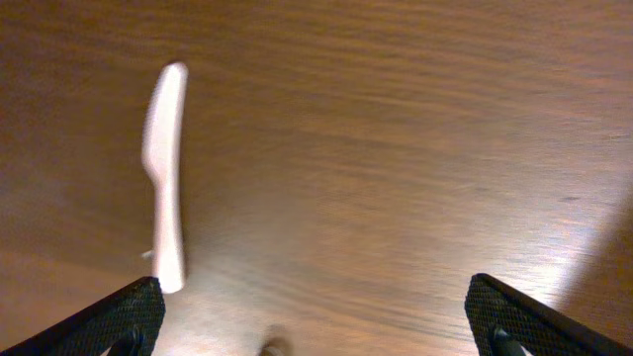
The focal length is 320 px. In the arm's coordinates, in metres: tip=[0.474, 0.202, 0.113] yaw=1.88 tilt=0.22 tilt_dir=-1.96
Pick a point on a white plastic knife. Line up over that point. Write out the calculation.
White plastic knife: pixel (161, 133)
Going straight down, the gripper lands at: (348, 174)
Offset right in the picture ≈ -0.128 m
Offset up in the picture ≈ 0.022 m
Picture right, in the arm's axes = (cos(yaw), sin(yaw)) = (cos(1.88), sin(1.88)) = (-0.304, 0.953)
Picture up, in the arm's axes = (-sin(yaw), cos(yaw)) = (-0.953, -0.304)
Move = offset right * picture right + offset up * picture up = -0.128 * (-0.304, 0.953) + 0.022 * (-0.953, -0.304) = (0.018, -0.129) m
New position = tip + move = (0.474, 0.202) + (0.018, -0.129) = (0.492, 0.073) m
Distance to move = sqrt(0.018^2 + (-0.129)^2) = 0.130 m
Lined up already (within 0.02 m)? 0.130 >= 0.02, so no
